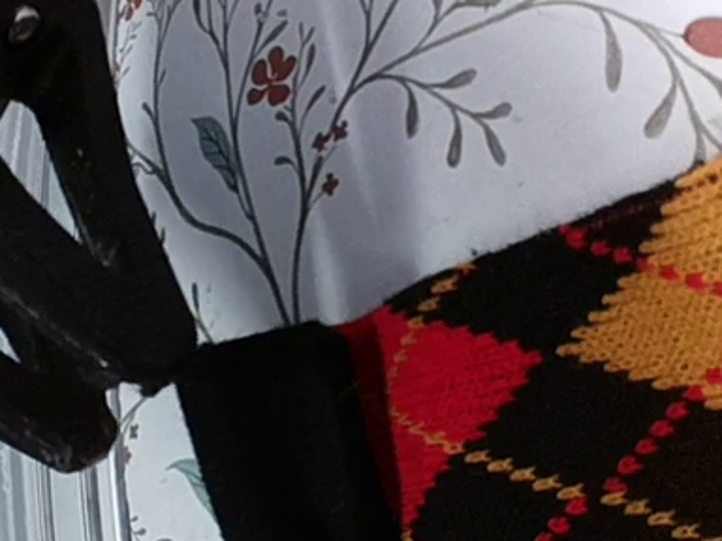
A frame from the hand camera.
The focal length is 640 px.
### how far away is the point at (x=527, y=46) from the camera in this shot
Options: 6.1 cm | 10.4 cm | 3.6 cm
10.4 cm

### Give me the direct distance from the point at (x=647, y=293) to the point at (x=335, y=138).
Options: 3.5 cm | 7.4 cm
7.4 cm

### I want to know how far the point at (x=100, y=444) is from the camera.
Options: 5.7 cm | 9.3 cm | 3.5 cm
9.3 cm

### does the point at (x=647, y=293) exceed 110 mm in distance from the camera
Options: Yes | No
No

